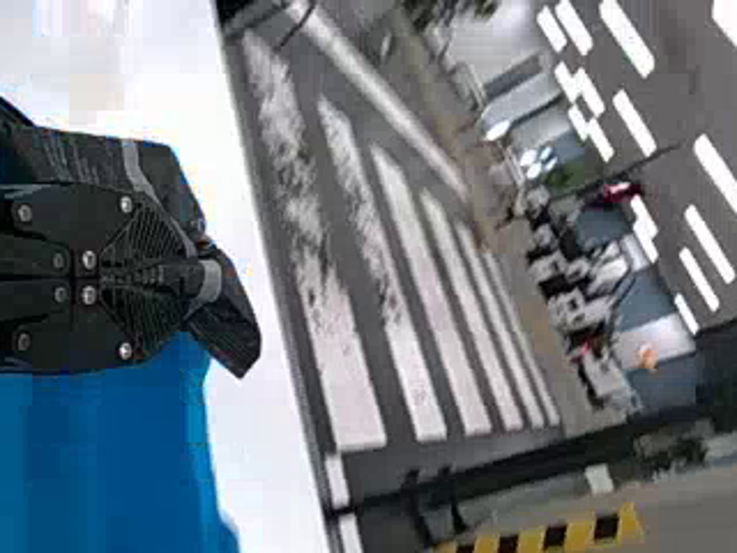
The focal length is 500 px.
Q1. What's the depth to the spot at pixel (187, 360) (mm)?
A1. 271 mm.

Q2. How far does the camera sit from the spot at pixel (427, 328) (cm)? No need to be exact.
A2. 328 cm.

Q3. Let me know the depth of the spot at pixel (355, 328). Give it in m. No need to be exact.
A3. 2.39 m.

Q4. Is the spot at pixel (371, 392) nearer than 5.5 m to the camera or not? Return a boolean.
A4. True

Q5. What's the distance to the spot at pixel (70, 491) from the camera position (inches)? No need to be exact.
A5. 10 in.

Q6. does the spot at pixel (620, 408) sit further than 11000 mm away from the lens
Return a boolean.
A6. False

